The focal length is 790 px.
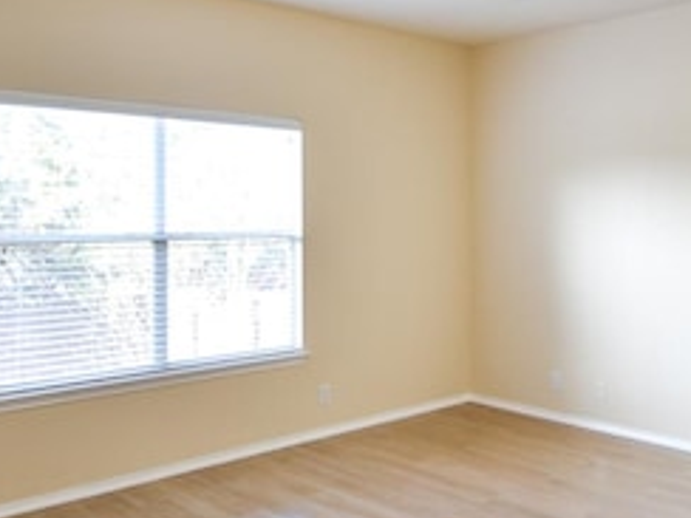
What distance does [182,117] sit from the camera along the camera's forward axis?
4.66 meters

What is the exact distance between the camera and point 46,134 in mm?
4251

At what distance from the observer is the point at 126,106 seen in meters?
4.42

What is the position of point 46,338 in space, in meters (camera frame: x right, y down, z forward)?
(-1.47, 0.39, 4.29)

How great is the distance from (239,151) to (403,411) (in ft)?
7.31

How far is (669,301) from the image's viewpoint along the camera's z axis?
4.80 metres

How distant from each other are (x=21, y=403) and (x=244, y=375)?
1.26 meters

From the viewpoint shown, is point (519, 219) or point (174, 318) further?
point (519, 219)

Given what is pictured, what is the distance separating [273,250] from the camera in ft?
16.8

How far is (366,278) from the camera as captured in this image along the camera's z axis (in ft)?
18.2

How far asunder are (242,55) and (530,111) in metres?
2.13

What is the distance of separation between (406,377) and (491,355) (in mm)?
722

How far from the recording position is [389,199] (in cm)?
566

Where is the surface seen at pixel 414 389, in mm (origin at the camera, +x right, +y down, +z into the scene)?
(541, 947, 5875)

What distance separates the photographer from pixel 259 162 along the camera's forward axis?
5.03 metres

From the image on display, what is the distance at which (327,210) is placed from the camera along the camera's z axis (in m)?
5.33

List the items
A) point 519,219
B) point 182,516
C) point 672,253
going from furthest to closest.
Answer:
point 519,219 → point 672,253 → point 182,516

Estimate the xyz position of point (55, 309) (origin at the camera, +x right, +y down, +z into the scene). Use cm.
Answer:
(-144, 25, 431)

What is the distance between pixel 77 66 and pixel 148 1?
57 cm

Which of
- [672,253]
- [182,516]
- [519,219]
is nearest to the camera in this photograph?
[182,516]

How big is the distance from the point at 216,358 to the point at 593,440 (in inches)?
95.8

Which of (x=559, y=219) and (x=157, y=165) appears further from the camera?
(x=559, y=219)
